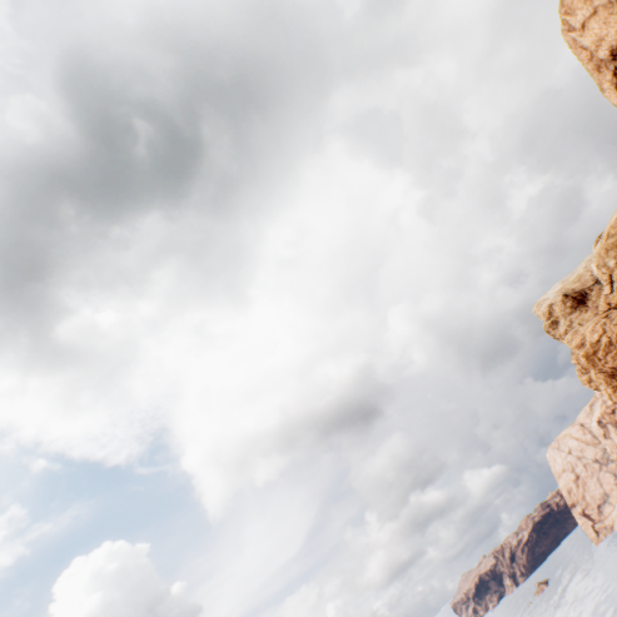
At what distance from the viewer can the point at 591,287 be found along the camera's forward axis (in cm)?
6701

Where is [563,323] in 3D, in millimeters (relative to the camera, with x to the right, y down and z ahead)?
(44569, 2493, 69199)

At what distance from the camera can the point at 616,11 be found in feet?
44.4

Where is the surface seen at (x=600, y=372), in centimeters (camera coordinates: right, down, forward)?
(4252, 912, 5802)

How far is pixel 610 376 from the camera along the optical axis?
57.5 metres

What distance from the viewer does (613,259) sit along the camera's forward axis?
198 feet

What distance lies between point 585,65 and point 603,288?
5689 centimetres

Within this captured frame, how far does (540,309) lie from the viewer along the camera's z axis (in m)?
74.2

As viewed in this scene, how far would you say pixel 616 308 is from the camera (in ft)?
192

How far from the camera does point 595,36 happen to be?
15546 mm

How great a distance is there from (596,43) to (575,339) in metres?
59.9

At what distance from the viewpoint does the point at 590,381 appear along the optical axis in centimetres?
6350

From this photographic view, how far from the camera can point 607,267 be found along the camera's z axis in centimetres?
6166

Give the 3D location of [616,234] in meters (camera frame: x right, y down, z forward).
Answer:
(45.77, -10.93, 58.95)
